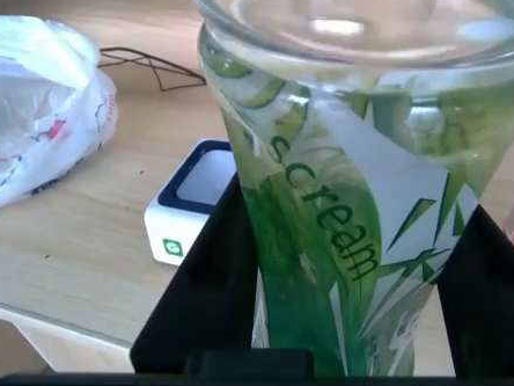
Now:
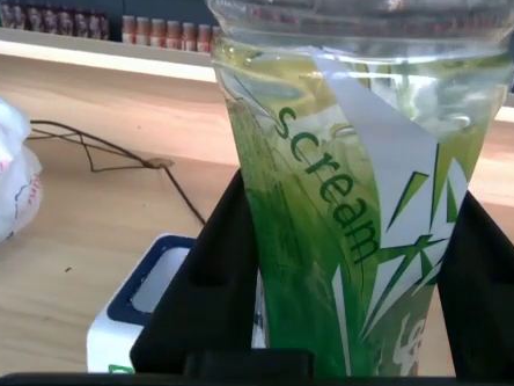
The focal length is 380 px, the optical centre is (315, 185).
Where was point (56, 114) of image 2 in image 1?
[128, 40]
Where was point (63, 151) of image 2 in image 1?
[135, 73]
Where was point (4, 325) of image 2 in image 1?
[98, 212]
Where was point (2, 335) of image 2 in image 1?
[98, 219]
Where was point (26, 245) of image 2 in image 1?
[111, 153]
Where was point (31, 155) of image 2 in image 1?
[106, 78]
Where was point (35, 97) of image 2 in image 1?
[110, 26]
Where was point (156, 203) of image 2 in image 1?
[213, 116]
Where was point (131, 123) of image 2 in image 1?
[190, 43]
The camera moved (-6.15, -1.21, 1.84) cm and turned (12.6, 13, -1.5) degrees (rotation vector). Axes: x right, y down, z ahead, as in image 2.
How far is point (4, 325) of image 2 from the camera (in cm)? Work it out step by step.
In image 1: (98, 212)
Lens distortion: small
Without the rotation = (98, 212) rotated by (-12.6, -13, 1.5) degrees = (-52, 304)
Disparity in x = -52 - 4 = -56 px
Pixels from centre = -52 - 315 = -367 px
Depth = (focal length * move right - pixels from centre * move ahead) / disparity = (380 * (-6.15) - (-367) * 1.84) / (-56) = (-2337 - (-675.28)) / (-56) = -1661.72 / (-56) = 29.7 cm
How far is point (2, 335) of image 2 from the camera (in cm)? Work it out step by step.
In image 1: (98, 219)
Lens distortion: small
Without the rotation = (98, 219) rotated by (-12.6, -13, 1.5) degrees = (-54, 313)
Disparity in x = -54 - 2 = -56 px
Pixels from centre = -54 - 315 = -369 px
Depth = (focal length * move right - pixels from centre * move ahead) / disparity = (380 * (-6.15) - (-369) * 1.84) / (-56) = (-2337 - (-678.96)) / (-56) = -1658.04 / (-56) = 29.6 cm
